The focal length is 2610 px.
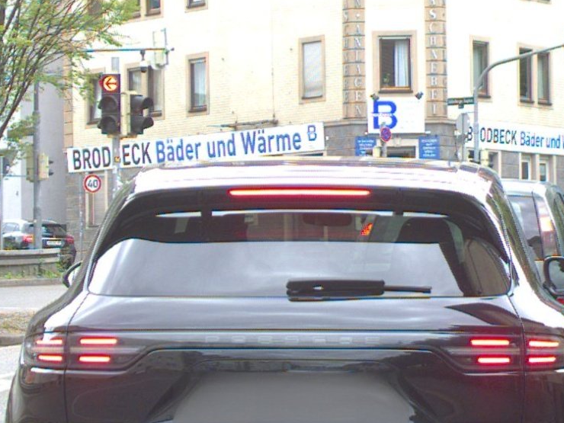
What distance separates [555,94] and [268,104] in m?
8.64

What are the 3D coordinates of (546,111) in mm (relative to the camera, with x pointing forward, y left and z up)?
(77964, -7908, 2956)

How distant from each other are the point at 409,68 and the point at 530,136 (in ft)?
15.2

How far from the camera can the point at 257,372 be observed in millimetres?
7714

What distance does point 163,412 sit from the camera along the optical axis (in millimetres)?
7897

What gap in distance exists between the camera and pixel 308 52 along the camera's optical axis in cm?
7644

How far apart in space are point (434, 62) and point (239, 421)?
66636 millimetres

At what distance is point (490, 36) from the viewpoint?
75.3 meters

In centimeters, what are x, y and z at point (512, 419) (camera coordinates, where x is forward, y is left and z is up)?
(779, -69, -62)

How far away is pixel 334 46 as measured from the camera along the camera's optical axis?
248 ft

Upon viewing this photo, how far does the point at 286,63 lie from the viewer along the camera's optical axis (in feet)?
254

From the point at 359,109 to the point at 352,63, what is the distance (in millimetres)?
1422

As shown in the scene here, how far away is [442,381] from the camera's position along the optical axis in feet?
26.2

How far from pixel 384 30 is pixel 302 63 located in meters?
3.74

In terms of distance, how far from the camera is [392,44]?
243 ft

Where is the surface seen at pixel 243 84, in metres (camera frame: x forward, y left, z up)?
(79.14, 1.16, 3.82)

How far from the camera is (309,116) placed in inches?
3009
